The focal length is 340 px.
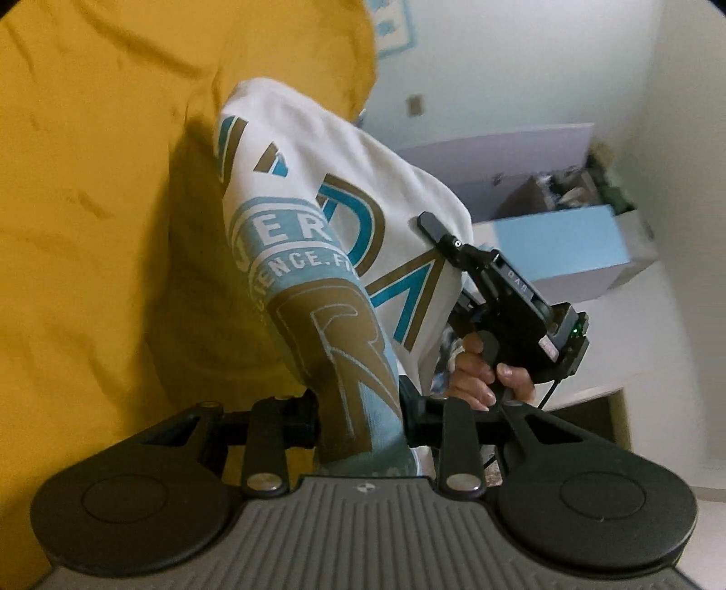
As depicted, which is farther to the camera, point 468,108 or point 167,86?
point 468,108

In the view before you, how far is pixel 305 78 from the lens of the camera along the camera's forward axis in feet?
2.212

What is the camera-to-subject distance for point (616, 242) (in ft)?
5.417

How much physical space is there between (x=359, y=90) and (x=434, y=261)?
58.80 inches

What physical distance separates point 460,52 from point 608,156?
162.5cm

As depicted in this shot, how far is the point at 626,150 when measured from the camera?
6.843 ft

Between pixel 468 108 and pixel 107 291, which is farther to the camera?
pixel 468 108

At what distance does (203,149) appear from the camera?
248 millimetres

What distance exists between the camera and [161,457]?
0.062m

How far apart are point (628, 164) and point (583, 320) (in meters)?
2.889

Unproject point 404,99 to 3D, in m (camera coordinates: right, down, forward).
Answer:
(0.263, -1.356, 1.942)

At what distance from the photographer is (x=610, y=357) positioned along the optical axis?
2.015 meters

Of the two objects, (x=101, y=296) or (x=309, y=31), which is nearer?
(x=101, y=296)

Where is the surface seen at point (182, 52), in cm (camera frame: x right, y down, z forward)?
(-17.7, -24.4, 22.4)

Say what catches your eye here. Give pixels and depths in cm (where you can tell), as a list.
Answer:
- small white garment (345, 218)
- yellow bedspread (100, 218): 14.8 cm

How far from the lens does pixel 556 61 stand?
1519 mm

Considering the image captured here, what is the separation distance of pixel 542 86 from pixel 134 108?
97.13 inches

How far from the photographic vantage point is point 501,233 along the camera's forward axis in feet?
6.049
